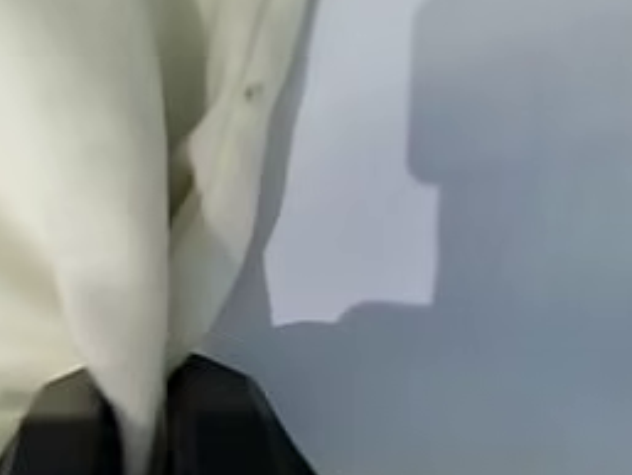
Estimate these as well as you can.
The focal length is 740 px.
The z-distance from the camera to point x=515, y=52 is 102 mm.
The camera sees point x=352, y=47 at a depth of 106 mm.
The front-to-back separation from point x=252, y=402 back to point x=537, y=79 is 30 mm.
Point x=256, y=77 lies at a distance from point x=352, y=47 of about 17 mm.
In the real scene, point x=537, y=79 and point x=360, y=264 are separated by 31 mm, point to point.
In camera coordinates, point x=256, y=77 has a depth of 95 mm.
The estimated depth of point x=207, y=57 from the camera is 96 mm.
